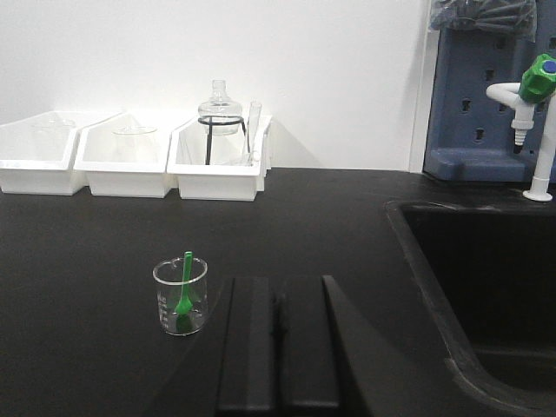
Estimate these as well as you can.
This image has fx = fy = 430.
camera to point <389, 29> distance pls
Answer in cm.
81.8 cm.
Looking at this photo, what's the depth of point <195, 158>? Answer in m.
0.753 m.
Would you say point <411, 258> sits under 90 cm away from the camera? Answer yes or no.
Yes.
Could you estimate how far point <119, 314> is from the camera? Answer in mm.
436 mm.
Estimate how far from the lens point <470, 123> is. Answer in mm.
836 mm.
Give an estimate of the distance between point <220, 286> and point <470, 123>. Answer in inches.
24.1 in.
